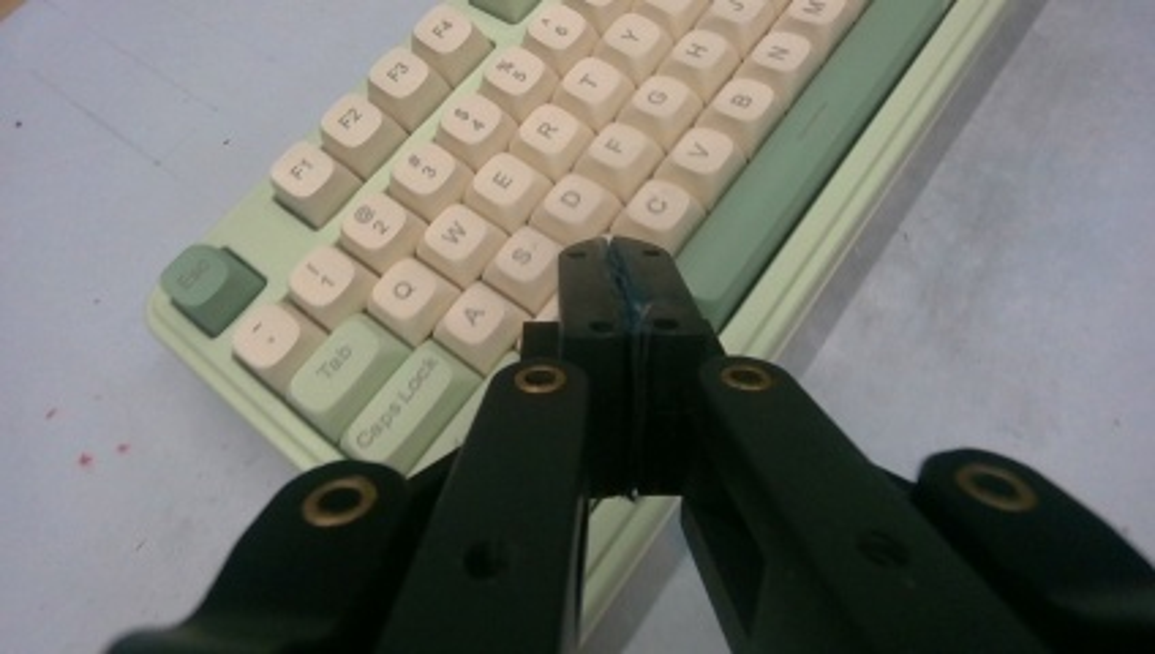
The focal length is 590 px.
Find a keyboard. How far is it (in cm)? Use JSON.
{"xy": [448, 175], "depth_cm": 15.2}
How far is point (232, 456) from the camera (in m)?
0.167
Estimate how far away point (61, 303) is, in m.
0.201
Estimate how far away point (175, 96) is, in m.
0.237
